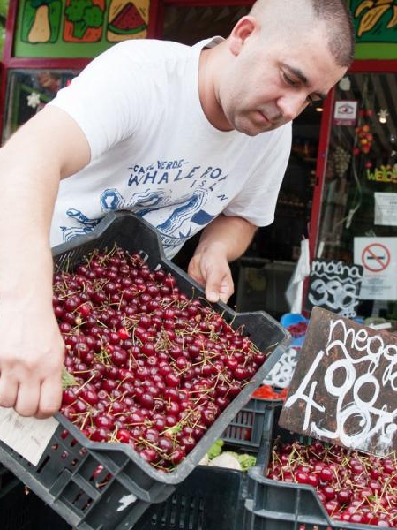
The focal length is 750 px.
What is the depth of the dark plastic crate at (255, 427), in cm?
299.4
